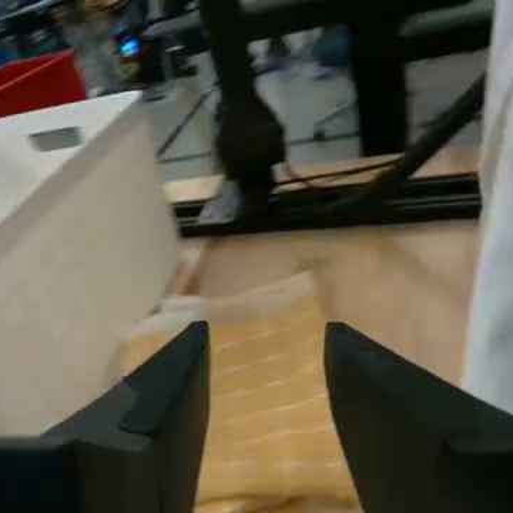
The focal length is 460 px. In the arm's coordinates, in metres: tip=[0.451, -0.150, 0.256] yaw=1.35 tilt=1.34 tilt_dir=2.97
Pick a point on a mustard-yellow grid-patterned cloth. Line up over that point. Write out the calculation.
Mustard-yellow grid-patterned cloth: pixel (274, 462)
Where the gripper would land: below the picture
Offset right in the picture ≈ -0.025 m
Offset up in the picture ≈ 0.117 m
Picture right, in the arm's axes = (cos(yaw), sin(yaw)) = (cos(1.35), sin(1.35)) = (0.219, 0.976)
Picture up, in the arm's axes = (-sin(yaw), cos(yaw)) = (-0.976, 0.219)
Move = offset right × picture right + offset up × picture up = -0.025 × (0.219, 0.976) + 0.117 × (-0.976, 0.219) = (-0.120, 0.001) m
Target = tip + move = (0.451, -0.150) + (-0.120, 0.001) = (0.331, -0.149) m
Distance to move = √((-0.120)² + 0.001²) = 0.120 m
Lined up before moving (within 0.02 m)? 0.120 ≥ 0.02, so no
